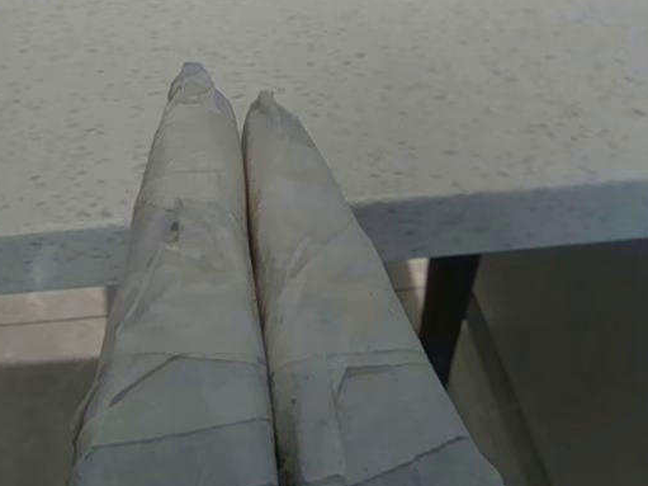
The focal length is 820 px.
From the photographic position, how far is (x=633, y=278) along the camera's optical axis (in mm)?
914

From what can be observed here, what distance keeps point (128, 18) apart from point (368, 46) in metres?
0.125

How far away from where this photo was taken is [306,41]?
414mm

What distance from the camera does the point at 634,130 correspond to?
39.2 cm

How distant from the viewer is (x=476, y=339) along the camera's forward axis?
1.293m

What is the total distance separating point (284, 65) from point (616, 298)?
0.647m

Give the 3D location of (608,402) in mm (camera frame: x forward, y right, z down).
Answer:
(1003, 307, 174)

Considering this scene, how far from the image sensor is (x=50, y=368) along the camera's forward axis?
1.218 metres

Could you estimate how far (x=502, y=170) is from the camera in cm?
36.8

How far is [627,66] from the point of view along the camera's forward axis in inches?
16.51

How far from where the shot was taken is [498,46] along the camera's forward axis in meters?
0.423

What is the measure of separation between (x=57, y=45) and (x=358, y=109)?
15.4 centimetres

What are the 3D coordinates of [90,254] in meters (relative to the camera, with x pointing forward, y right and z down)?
(0.330, -0.096, 0.005)

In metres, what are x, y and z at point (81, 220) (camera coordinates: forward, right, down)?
(0.323, -0.098, -0.009)

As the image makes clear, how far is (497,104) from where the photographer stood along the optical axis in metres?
0.394
